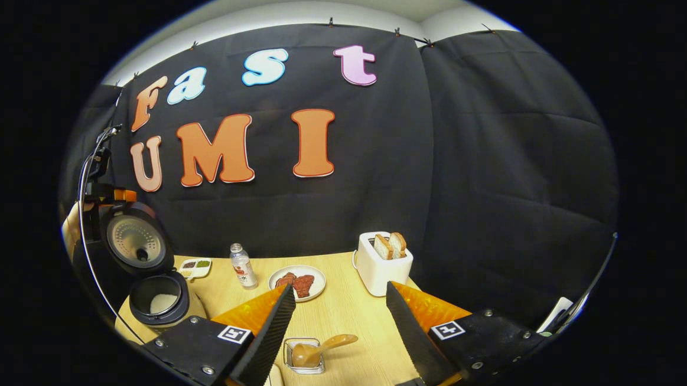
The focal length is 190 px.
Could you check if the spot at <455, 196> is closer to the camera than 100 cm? yes
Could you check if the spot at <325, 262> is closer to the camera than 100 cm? yes
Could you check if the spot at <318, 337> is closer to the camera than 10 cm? no
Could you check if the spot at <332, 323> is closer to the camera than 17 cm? no
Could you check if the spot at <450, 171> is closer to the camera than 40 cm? no
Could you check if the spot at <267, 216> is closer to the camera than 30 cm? no
